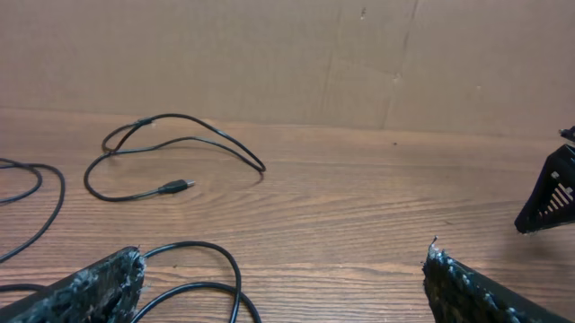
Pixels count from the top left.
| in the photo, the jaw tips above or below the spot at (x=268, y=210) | below |
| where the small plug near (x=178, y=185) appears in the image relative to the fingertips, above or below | above |
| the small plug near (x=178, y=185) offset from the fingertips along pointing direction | 26.2 cm |
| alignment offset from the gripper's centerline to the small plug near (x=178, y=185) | 14.5 cm to the left, 12.5 cm down |
